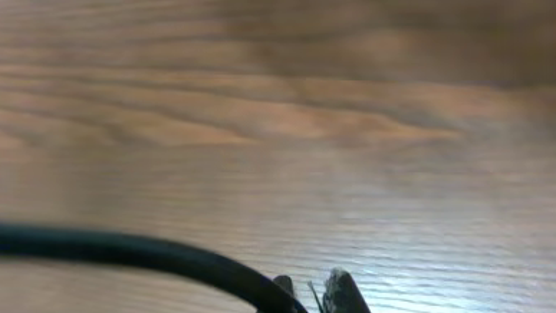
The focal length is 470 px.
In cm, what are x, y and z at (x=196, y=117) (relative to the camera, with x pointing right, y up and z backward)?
(-4.6, 2.2, -26.6)

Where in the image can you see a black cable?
(62, 246)

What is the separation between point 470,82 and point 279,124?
0.094m

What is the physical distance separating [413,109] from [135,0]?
0.187 meters

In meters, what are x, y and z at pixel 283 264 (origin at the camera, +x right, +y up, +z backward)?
(0.003, -0.055, -0.236)

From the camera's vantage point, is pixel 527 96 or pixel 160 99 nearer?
pixel 527 96

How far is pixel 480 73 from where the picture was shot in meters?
0.196

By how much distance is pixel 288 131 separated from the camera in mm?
238

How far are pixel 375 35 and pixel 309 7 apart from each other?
3.9cm

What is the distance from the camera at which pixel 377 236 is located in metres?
0.214

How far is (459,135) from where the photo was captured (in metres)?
0.199

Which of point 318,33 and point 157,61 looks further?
point 157,61

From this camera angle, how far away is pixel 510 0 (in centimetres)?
19.2

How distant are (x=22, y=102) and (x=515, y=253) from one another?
0.326m

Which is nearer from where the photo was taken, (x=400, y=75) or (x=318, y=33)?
(x=400, y=75)

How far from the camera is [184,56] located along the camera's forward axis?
27.2cm

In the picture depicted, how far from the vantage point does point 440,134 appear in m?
0.203

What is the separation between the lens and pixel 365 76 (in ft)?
0.723
